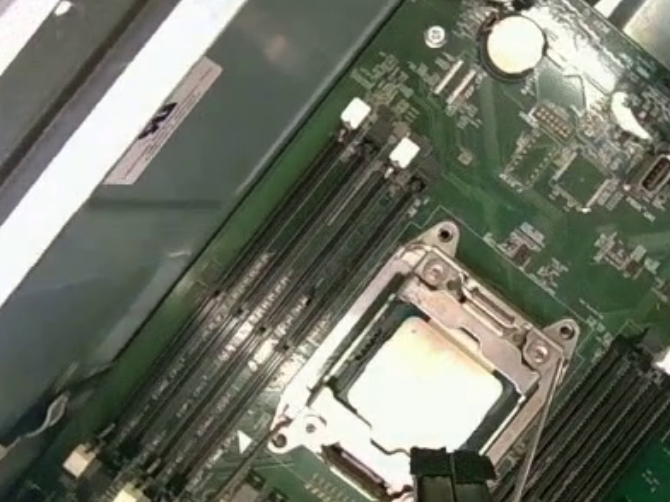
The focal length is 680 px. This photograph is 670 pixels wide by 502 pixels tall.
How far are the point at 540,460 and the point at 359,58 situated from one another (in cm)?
15.9

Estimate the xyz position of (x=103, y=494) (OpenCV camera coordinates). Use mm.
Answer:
(-83, 88, 257)

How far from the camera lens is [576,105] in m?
0.234

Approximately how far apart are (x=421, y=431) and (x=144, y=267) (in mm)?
109

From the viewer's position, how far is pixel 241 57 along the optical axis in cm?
14.4

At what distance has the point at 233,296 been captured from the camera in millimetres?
248

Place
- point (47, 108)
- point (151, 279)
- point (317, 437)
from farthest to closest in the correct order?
1. point (317, 437)
2. point (151, 279)
3. point (47, 108)

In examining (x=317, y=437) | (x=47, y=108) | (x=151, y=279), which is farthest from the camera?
(x=317, y=437)

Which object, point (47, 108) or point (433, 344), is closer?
point (47, 108)

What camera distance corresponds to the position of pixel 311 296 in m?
0.246

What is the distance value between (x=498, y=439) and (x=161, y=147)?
0.162 metres

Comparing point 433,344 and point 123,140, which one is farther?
point 433,344

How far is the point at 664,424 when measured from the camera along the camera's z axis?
0.233 metres

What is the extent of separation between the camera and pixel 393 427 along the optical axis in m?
0.240

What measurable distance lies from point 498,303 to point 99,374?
0.472 ft

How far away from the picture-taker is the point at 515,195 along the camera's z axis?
0.781ft

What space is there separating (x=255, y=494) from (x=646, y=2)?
0.234m

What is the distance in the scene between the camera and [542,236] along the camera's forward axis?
0.782 ft

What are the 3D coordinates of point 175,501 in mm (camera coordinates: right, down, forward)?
(-56, 89, 251)

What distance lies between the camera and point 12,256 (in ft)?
0.317

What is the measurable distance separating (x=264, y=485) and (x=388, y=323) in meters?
0.075

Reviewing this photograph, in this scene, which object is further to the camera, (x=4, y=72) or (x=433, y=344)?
(x=433, y=344)

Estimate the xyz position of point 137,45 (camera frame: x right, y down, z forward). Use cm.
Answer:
(-2.6, -2.8, 9.3)
